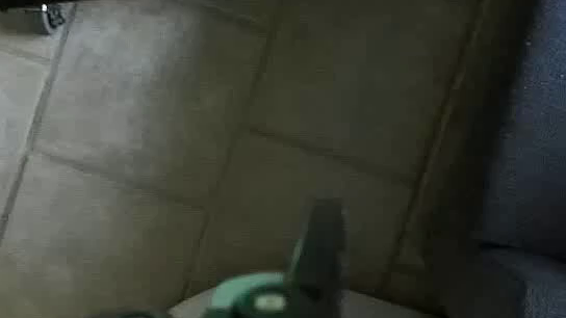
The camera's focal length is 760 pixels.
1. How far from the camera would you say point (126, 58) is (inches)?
I'd estimate 48.7 inches.
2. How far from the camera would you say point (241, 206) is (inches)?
I'd estimate 49.2 inches.
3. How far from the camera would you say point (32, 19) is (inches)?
I'd estimate 48.8 inches.
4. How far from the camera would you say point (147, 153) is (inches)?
I'd estimate 49.2 inches.
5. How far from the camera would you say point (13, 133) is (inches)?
I'd estimate 49.6 inches.
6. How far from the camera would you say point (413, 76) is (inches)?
I'd estimate 47.7 inches.
